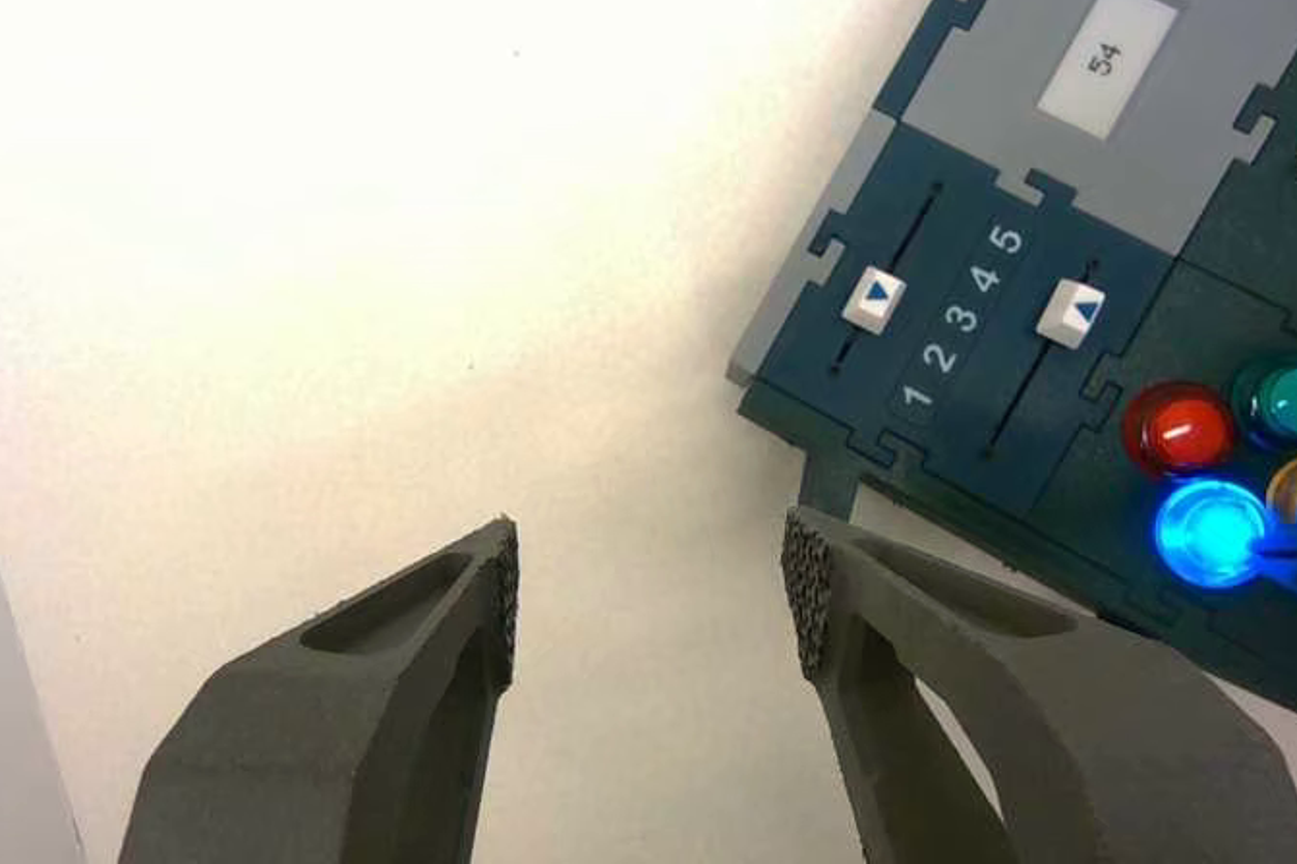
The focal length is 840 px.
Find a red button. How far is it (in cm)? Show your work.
Position in the image: (1176, 418)
Opposite edges: (1180, 383), (1180, 474)
Span in the image = 474 − 383 = 91 px
True span ≈ 2.8 cm
Distance from the camera = focal length × true span / span in the image = 840 × 2.8 / 91 = 25.8 cm
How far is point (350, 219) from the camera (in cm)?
39.8
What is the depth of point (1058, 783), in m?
0.07
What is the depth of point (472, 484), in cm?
38.3
